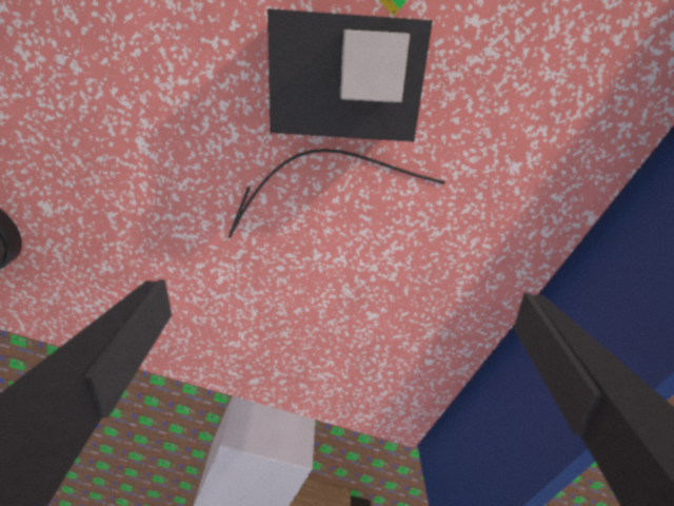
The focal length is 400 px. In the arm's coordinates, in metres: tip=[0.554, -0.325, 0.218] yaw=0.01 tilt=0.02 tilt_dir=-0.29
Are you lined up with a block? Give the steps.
Block: pixel (374, 65)
Spot straight below the gripper: (339, 129)
Gap right in the picture ~ 0.021 m
Gap up in the picture ~ 0.051 m
Picture right, in the arm's axes = (cos(yaw), sin(yaw)) = (cos(0.01), sin(0.01)) = (1.000, 0.010)
Picture up, in the arm's axes = (-sin(yaw), cos(yaw)) = (-0.010, 1.000)
Move = gap right * picture right + gap up * picture up = 0.021 * (1.000, 0.010) + 0.051 * (-0.010, 1.000) = (0.020, 0.051) m
Target = tip + move = (0.554, -0.325) + (0.020, 0.051) = (0.574, -0.274) m
Length of the move = sqrt(0.020**2 + 0.051**2) = 0.055 m
Lined up (within 0.02 m)? 0.055 >= 0.02, so no
